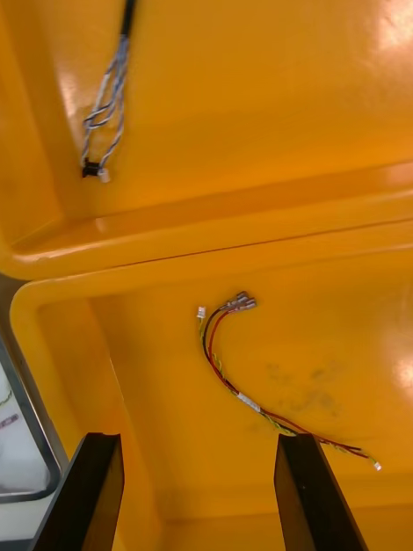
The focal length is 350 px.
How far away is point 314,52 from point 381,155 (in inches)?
2.94

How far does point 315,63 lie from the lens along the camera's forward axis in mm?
202

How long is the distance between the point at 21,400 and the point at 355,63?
321 mm

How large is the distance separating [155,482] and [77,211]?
0.844ft

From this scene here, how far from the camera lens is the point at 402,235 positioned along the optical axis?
0.17 m

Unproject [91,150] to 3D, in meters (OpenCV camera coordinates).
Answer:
(-0.074, -0.081, 0.222)

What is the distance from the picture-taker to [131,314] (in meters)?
0.26

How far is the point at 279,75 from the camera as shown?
20.5 centimetres

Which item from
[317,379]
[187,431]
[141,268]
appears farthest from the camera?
[187,431]

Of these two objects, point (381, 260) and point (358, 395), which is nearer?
point (381, 260)

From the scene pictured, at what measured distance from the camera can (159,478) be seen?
1.056 feet

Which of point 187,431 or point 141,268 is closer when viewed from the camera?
point 141,268

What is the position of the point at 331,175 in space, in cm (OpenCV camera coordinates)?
(8.0, -6.4, 22.2)

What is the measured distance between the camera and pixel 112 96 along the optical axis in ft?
0.69

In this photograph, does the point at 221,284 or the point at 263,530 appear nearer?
the point at 221,284

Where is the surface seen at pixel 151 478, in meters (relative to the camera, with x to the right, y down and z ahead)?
(-0.052, 0.191, 0.322)

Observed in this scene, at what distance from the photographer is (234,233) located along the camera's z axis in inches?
6.87

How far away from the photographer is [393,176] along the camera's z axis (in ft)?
0.64

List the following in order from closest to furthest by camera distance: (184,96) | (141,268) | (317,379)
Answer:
1. (141,268)
2. (184,96)
3. (317,379)

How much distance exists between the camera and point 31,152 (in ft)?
0.70

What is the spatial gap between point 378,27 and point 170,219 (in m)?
0.16

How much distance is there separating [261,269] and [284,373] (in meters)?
0.13

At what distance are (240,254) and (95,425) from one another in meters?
0.17
